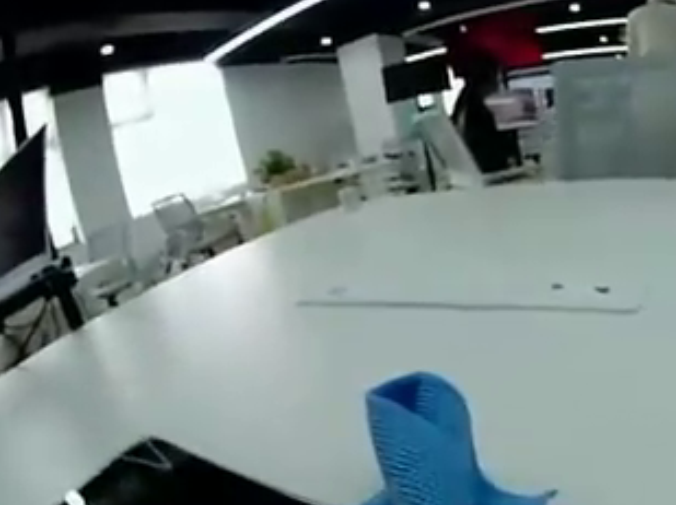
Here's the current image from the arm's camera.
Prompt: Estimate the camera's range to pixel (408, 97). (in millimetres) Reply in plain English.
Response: Pixel (408, 97) lies at roughly 3806 millimetres from the camera.

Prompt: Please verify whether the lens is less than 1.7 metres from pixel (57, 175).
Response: no

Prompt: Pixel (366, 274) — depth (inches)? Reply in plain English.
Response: From the viewpoint of this photo, pixel (366, 274) is 19 inches away.

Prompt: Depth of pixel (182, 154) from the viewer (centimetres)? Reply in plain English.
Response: The z-distance from the camera to pixel (182, 154) is 511 centimetres.

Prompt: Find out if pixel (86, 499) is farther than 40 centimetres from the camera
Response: no

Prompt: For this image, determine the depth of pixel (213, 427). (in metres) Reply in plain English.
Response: Pixel (213, 427) lies at roughly 0.25 metres from the camera.

